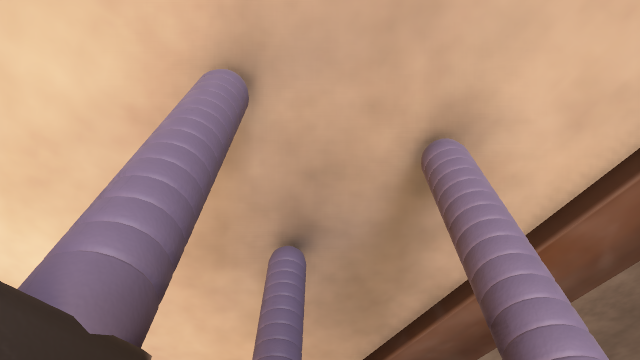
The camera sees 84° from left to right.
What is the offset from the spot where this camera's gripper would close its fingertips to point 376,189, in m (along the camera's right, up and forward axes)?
(0.024, -0.007, 0.009)

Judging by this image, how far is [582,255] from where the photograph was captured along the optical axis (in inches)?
6.17

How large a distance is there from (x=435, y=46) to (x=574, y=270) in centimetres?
12.4

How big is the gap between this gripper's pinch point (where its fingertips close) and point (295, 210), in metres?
0.03

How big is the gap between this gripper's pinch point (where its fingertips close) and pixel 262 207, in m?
0.03

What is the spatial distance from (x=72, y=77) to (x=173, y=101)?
0.03 meters

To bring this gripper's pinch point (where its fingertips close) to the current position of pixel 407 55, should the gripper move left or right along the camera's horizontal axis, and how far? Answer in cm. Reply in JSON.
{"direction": "right", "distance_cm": 2.9}

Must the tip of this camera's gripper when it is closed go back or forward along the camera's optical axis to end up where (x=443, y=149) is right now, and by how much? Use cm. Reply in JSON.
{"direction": "back", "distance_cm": 2.0}

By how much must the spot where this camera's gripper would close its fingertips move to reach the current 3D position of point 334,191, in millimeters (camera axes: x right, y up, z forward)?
(6, -8, 9)

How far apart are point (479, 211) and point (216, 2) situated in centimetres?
9.8

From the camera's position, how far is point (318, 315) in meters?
0.20

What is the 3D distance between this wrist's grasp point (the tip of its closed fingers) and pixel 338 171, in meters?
0.009

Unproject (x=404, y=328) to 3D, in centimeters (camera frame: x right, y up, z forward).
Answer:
(4.8, -8.5, 20.5)

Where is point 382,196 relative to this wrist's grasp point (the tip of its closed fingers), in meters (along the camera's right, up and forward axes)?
(0.027, -0.010, 0.011)

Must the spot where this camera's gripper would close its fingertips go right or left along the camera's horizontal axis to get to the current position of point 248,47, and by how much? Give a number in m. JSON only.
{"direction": "left", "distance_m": 0.023}

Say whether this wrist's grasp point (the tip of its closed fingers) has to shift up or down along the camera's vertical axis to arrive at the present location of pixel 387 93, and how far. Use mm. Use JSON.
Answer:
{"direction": "up", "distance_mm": 27}

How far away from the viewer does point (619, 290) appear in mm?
1635

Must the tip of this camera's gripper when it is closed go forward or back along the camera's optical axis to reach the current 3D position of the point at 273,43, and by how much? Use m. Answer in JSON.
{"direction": "back", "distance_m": 0.024}

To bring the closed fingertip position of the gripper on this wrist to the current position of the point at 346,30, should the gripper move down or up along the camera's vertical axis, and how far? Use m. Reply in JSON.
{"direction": "up", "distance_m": 0.044}

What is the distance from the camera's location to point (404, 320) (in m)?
0.20
